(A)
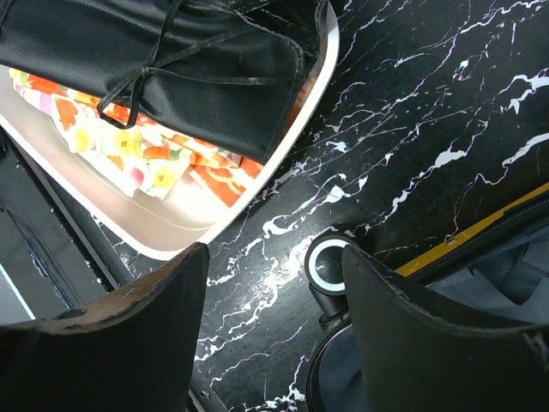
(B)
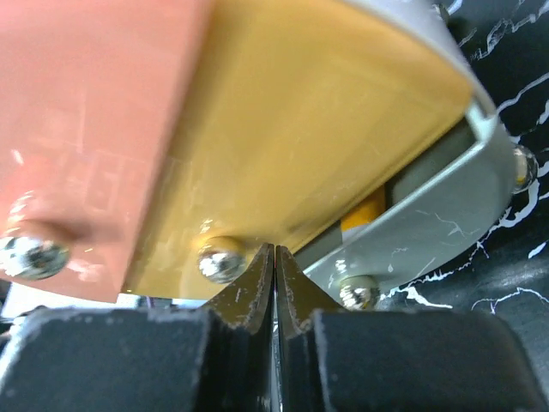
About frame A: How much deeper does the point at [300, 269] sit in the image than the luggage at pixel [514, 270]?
It's 0.067 m deeper.
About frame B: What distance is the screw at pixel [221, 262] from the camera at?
It's 0.152 m away.
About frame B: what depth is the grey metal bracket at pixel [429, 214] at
Looks like 0.124 m.
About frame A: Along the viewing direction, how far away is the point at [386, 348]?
0.091 m, roughly.
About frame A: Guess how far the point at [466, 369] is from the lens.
The depth is 0.055 m.
